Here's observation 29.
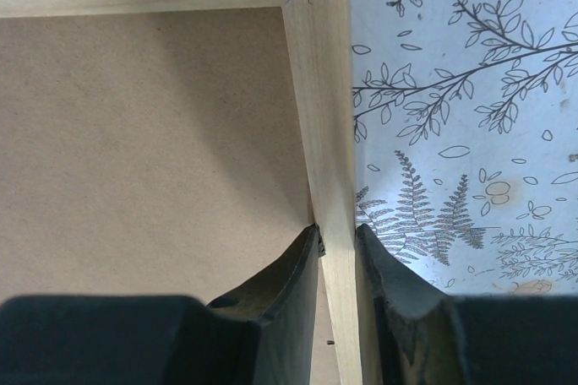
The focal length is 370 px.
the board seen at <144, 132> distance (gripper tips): 3.1 inches
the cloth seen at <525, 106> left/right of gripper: Right
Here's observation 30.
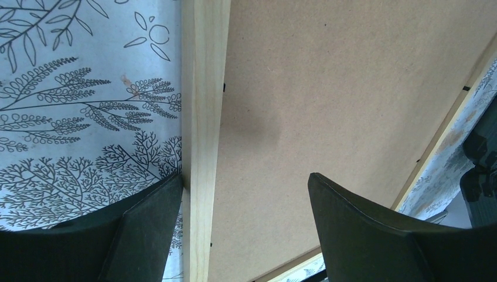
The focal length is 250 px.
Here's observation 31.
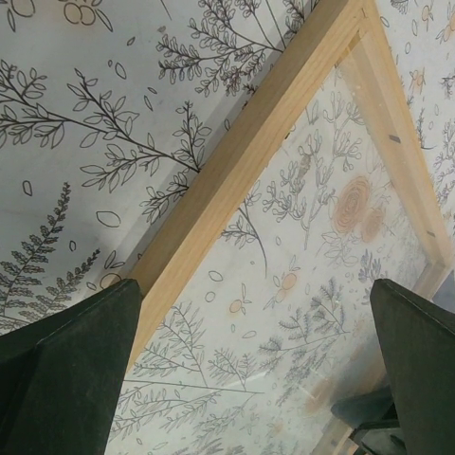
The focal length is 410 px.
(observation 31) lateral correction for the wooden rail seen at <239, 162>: 0.3 inches left
